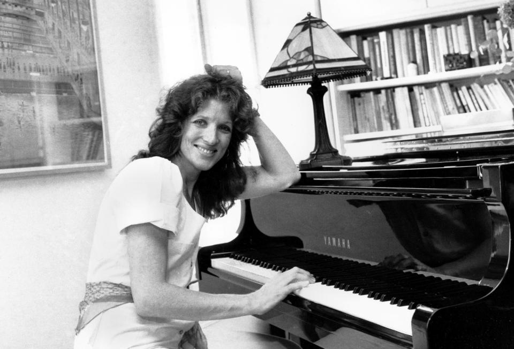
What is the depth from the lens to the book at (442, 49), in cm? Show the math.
Edges: (441, 27), (443, 71)
Real size parallel to the image plane: about 26.9 cm
Size in pixels = sqrt((443 - 441)^2 + (71 - 27)^2) = 44 px
Focal length: about 530 px
Depth = focal length * real size / size in pixels = 530 * 26.9 / 44 = 324.0 cm
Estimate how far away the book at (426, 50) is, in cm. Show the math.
Edges: (424, 26), (427, 73)
Real size parallel to the image plane: about 29.1 cm
Size in pixels = sqrt((427 - 424)^2 + (73 - 26)^2) = 47 px
Depth = focal length * real size / size in pixels = 530 * 29.1 / 47 = 328.1 cm
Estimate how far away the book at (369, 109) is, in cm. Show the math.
Edges: (367, 92), (372, 131)
Real size parallel to the image plane: about 25.5 cm
Size in pixels = sqrt((372 - 367)^2 + (131 - 92)^2) = 39 px
Depth = focal length * real size / size in pixels = 530 * 25.5 / 39 = 346.5 cm
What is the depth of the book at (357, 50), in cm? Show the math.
Edges: (354, 34), (359, 82)
Real size parallel to the image plane: about 30.7 cm
Size in pixels = sqrt((359 - 354)^2 + (82 - 34)^2) = 48 px
Depth = focal length * real size / size in pixels = 530 * 30.7 / 48 = 339.0 cm
